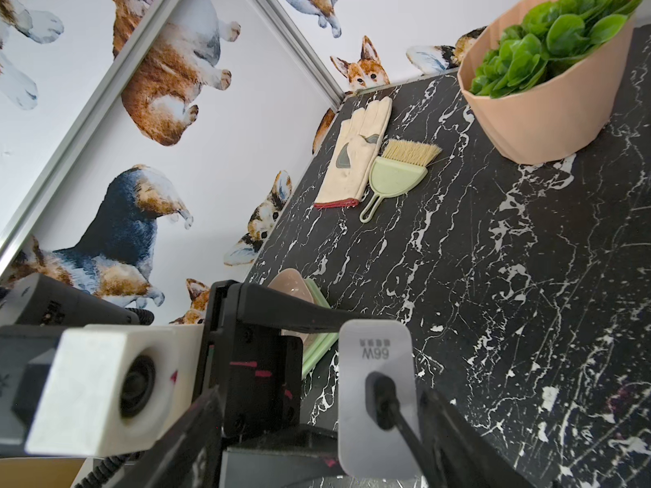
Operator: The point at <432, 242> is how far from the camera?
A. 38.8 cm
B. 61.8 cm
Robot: A. 38.8 cm
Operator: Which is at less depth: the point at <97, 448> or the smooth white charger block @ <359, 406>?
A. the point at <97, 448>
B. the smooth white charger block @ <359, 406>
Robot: A. the point at <97, 448>
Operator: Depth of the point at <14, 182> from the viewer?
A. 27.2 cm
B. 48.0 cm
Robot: B. 48.0 cm
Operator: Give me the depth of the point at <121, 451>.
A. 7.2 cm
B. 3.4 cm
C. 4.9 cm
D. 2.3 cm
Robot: A. 7.2 cm
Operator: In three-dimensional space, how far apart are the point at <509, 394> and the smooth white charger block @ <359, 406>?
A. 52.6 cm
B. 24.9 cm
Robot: B. 24.9 cm
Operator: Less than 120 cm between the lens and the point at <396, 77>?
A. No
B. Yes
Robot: B. Yes
